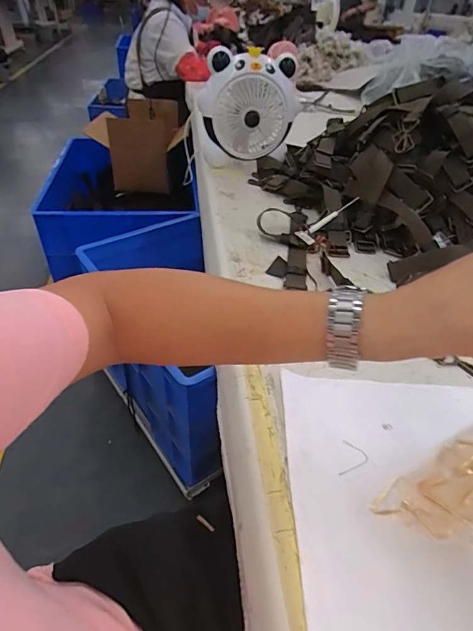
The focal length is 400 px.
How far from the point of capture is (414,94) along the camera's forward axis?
33.95 inches

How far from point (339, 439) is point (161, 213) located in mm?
1210

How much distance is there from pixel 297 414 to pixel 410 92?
76.2 centimetres

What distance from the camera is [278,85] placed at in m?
1.02

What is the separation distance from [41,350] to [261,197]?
842 millimetres

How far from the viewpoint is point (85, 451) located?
126.1 cm

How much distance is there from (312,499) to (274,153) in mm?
971

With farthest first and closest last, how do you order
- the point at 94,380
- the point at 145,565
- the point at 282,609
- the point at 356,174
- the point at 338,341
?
the point at 94,380
the point at 356,174
the point at 145,565
the point at 282,609
the point at 338,341

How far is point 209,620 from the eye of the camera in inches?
21.03

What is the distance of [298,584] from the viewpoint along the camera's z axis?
0.36 metres

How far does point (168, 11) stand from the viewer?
185.0 cm

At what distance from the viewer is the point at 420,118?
782mm

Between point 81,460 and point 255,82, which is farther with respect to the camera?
point 81,460

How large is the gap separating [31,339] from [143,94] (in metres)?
2.24

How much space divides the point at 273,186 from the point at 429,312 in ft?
2.72

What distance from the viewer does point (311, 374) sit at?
556mm

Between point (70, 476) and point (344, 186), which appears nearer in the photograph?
point (344, 186)

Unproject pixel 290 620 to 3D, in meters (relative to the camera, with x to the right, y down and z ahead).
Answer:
(0.046, 0.260, 0.342)

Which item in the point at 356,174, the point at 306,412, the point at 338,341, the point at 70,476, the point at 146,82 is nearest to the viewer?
the point at 338,341

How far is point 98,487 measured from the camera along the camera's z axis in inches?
47.37

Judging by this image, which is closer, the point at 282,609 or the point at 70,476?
the point at 282,609

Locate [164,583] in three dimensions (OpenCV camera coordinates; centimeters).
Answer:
(-10.1, 37.4, 56.1)

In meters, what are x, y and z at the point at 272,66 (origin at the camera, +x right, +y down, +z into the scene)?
(0.090, -0.622, 1.002)
